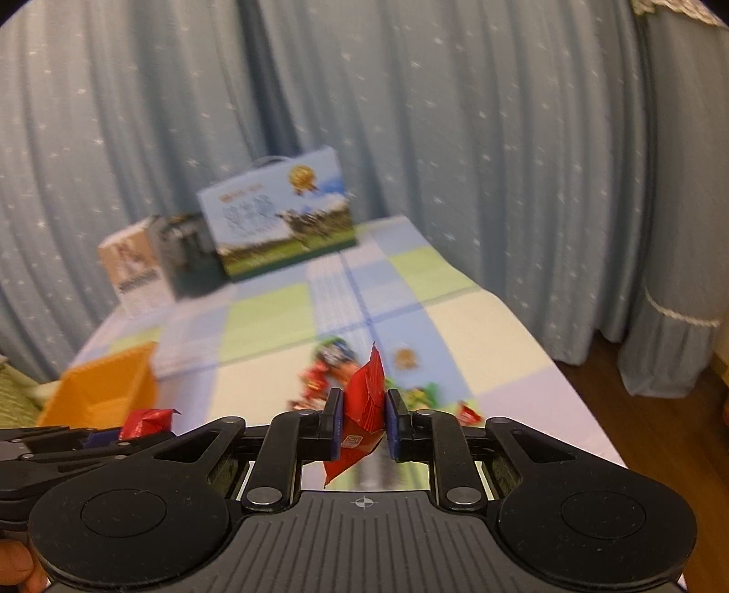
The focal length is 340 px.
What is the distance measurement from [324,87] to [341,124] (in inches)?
4.22

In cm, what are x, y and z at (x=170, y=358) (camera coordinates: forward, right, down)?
(49.5, -31.8, 7.1)

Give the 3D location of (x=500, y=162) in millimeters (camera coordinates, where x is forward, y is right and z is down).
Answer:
(890, 409, -458)

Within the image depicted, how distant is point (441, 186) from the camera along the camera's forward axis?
85.2 cm

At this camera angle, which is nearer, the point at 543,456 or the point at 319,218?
the point at 543,456

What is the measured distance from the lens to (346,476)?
0.27 m

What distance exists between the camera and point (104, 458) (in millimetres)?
125

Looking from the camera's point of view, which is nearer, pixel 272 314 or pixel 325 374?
pixel 325 374

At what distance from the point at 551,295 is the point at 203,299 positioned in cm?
112.5

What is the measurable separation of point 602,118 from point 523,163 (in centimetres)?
31.5

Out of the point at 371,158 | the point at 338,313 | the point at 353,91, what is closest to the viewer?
the point at 338,313

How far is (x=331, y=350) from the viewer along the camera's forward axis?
0.40 m

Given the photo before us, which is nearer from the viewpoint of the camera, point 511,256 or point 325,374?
point 325,374

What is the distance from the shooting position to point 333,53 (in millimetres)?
636

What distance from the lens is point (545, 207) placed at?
960mm

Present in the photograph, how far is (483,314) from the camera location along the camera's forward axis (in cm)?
42.4

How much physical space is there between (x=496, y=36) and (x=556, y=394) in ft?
3.09

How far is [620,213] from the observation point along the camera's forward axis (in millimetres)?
953

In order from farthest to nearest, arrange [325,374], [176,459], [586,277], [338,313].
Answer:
[586,277], [338,313], [325,374], [176,459]

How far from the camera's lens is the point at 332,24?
59.3cm

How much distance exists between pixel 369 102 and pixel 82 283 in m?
1.01

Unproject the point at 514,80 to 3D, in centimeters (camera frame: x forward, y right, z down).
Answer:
(73.2, 42.8, -66.7)

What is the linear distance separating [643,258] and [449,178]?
87.4cm
